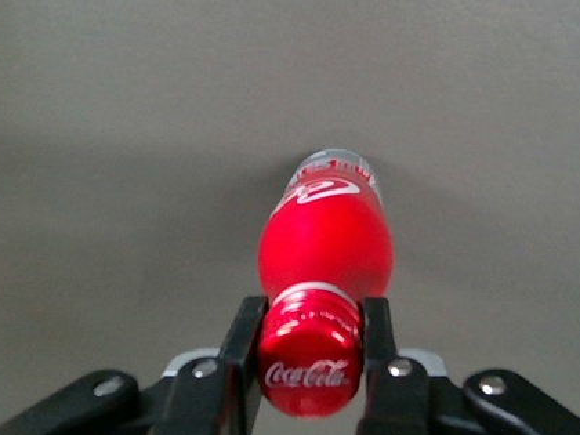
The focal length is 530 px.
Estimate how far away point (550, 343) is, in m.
0.341
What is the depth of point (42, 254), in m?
0.328
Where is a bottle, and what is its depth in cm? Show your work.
Pixel: (325, 243)
Endpoints: (261, 282), (386, 283)
Size in the image = √((386 - 261)² + (283 - 282)²) = 125 px
Actual size ≈ 4.2 cm
Depth = focal length · actual size / size in the image = 530 · 4.2 / 125 = 17.8 cm
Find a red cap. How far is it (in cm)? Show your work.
Pixel: (310, 344)
Endpoints: (310, 283), (310, 416)
Size in the image = 416 - 283 = 133 px
Actual size ≈ 3.1 cm
Depth = focal length · actual size / size in the image = 530 · 3.1 / 133 = 12.4 cm
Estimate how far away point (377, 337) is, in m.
0.123
